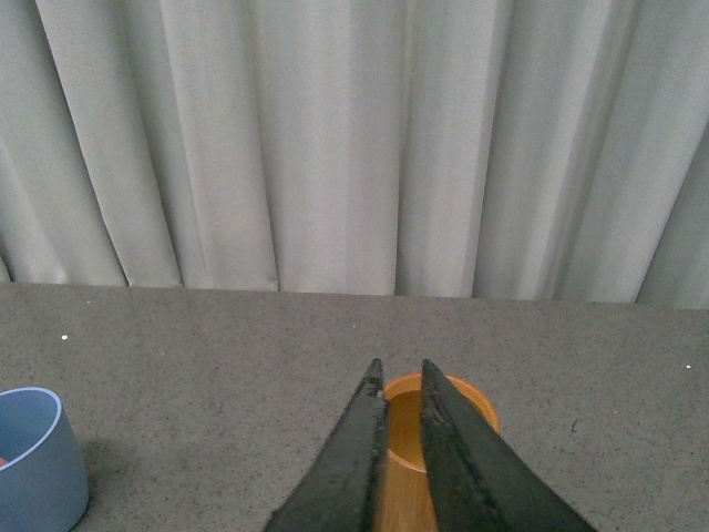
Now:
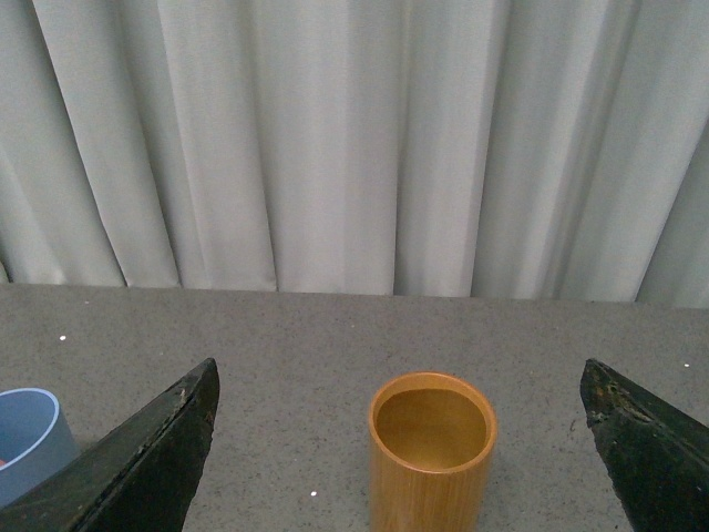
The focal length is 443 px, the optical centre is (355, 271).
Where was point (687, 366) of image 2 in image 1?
[689, 367]
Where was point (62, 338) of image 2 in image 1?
[64, 337]
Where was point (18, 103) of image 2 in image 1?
[20, 103]
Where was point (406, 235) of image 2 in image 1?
[407, 235]
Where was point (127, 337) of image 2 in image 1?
[129, 336]
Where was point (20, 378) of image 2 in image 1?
[22, 377]
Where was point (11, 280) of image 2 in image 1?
[13, 280]
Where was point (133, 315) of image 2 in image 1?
[134, 314]
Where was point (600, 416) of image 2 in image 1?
on the gripper
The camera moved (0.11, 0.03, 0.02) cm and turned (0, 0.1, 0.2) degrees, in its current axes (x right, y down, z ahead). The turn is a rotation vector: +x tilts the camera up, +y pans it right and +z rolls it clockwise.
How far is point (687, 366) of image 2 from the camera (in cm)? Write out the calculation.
In image 1: (689, 367)
Lens distortion: small
Without the rotation = (689, 367) rotated by (0, -0.1, -0.2) degrees = (688, 366)
Parallax in x = 688 - 687 = 1 px, too small to triangulate
Depth: about 50.9 cm
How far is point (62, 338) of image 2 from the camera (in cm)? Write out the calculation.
In image 1: (64, 337)
Lens distortion: small
Without the rotation = (64, 337) rotated by (0, -0.1, -0.2) degrees = (63, 338)
Parallax in x = 63 - 62 = 1 px, too small to triangulate
Depth: about 55.2 cm
